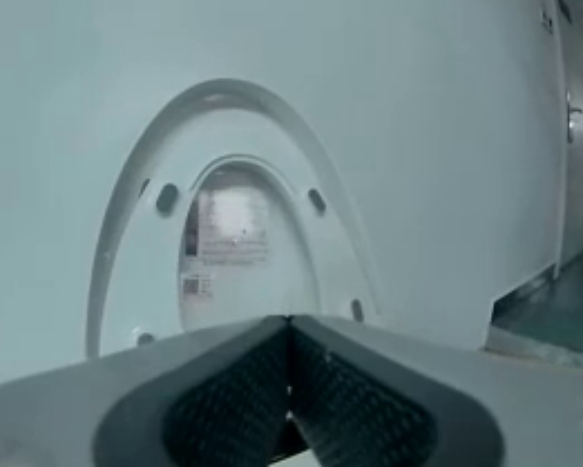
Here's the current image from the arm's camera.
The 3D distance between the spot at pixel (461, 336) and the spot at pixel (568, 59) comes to 1978 millimeters.
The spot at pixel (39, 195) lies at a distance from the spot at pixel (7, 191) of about 45 millimeters.
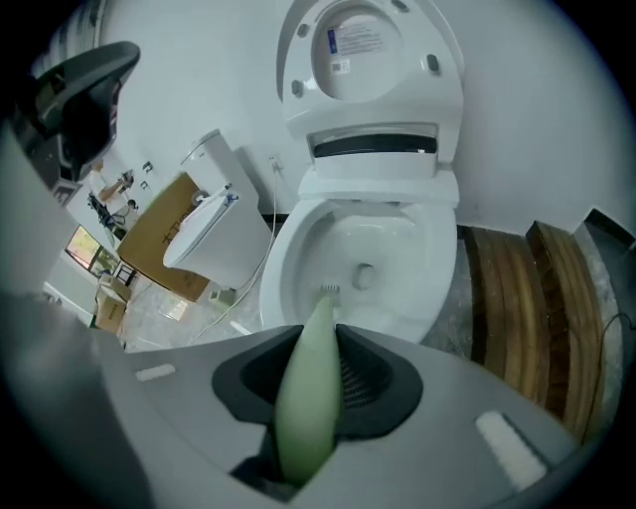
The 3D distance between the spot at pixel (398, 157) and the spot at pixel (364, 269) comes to 349 millimeters.
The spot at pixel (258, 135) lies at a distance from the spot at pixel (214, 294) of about 859 millimeters.
